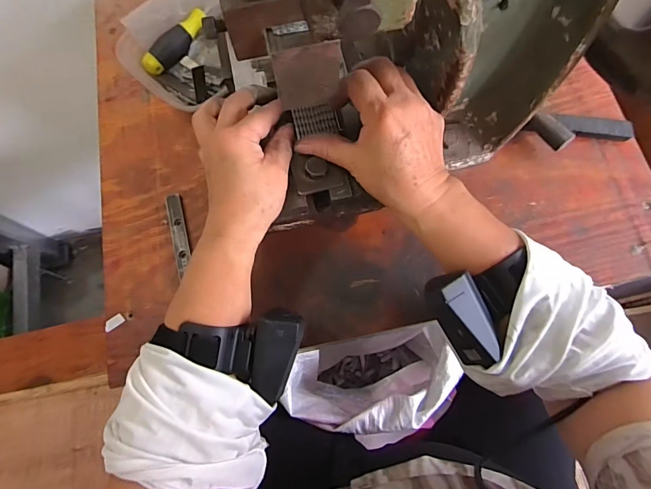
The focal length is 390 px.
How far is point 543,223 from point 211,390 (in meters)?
0.365

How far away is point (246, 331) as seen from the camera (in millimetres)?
290

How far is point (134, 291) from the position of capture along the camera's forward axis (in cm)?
40.1

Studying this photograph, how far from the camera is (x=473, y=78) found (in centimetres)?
38.2

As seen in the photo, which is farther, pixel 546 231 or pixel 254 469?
pixel 546 231

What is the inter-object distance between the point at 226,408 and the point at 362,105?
0.228 m

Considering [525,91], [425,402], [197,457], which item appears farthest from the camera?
[425,402]

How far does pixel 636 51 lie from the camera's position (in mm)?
297

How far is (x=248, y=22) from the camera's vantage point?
0.228m

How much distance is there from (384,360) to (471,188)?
68.9 cm

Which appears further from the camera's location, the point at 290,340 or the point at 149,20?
the point at 149,20

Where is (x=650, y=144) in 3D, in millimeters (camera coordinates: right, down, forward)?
(665, -205, 800)

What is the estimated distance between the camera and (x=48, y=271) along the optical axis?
1.143 m

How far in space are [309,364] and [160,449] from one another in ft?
1.738

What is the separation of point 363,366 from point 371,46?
82.7 centimetres

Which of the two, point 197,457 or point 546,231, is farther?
point 546,231

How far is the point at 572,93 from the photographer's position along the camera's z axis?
0.469 metres

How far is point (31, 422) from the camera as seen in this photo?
51.7cm

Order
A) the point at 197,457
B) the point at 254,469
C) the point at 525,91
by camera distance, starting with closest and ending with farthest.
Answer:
the point at 197,457 < the point at 254,469 < the point at 525,91

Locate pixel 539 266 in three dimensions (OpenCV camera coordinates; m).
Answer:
(0.153, 0.016, 0.280)

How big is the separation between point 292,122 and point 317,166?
0.042 meters

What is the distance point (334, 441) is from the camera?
1.899 feet

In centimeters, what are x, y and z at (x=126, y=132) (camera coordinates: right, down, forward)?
(-23.0, -12.9, 45.6)
